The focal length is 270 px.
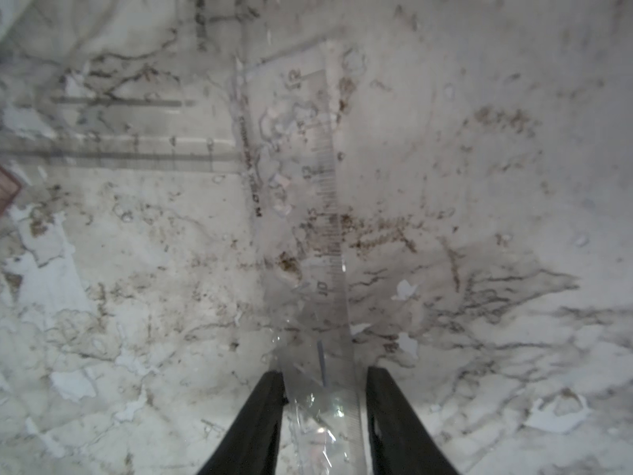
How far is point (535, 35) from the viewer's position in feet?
0.236

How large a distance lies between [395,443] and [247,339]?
0.053 meters

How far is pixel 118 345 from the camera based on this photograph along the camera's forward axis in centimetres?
9.2

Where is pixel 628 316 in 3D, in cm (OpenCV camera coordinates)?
(11.1, 2.6, 9.4)

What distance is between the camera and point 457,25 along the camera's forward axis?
0.071 m

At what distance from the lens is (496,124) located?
0.077 metres

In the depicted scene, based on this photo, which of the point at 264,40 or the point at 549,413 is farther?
the point at 549,413

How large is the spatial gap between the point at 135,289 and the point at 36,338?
39 millimetres

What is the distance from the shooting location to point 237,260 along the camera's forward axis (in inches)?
3.37

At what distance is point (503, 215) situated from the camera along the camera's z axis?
0.276ft

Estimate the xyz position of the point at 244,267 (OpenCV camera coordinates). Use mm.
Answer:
(-23, 9, 86)

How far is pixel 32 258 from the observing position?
0.084 meters

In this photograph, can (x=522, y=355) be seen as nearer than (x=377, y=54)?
No

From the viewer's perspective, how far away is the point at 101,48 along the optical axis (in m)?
0.071

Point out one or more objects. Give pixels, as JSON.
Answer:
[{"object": "short clear ruler", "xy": [325, 197]}]

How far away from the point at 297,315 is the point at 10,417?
0.366 ft

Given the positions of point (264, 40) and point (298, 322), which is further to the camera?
point (298, 322)
